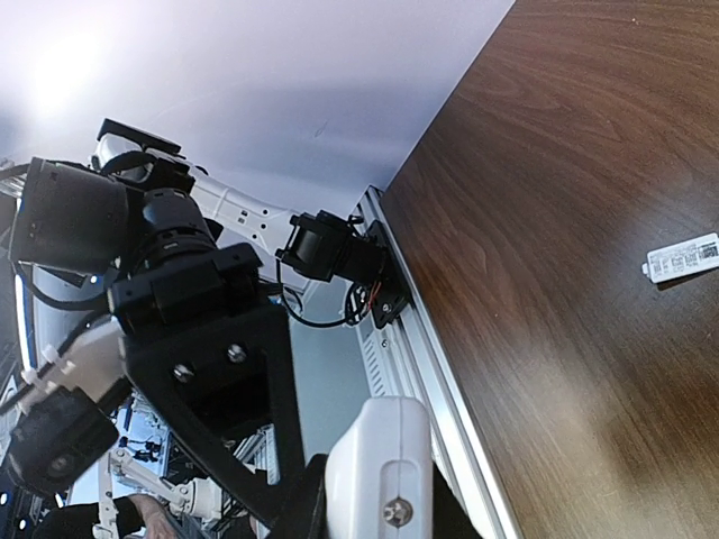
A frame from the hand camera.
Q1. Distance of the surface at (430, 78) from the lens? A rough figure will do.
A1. It's about 23 inches away.

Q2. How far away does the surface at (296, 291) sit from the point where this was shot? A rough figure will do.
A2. 32 inches.

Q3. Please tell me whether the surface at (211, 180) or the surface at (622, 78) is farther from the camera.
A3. The surface at (211, 180) is further away.

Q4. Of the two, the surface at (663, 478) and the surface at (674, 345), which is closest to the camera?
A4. That's the surface at (663, 478).

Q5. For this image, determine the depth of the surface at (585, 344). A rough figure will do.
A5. Depth: 10 inches.

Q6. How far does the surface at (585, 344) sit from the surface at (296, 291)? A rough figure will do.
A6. My estimate is 25 inches.

